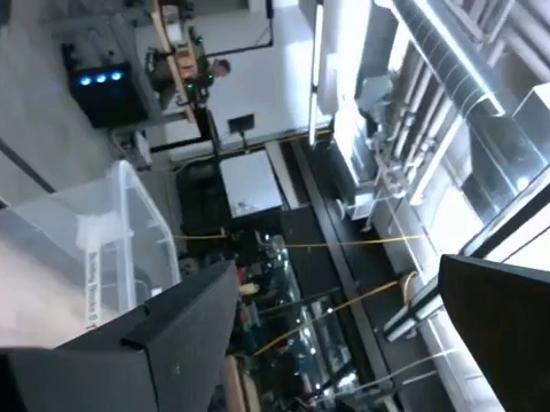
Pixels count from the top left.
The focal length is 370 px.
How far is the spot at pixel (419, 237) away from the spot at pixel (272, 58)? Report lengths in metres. About 2.846m, straight-line.
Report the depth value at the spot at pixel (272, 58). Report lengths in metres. It's about 4.469m away.
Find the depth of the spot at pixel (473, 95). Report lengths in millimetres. 2306mm, roughly.
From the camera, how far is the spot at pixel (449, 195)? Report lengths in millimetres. 3841mm.
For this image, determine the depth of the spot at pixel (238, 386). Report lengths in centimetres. I'd estimate 207.2cm.
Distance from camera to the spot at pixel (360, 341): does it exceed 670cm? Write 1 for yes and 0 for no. 0
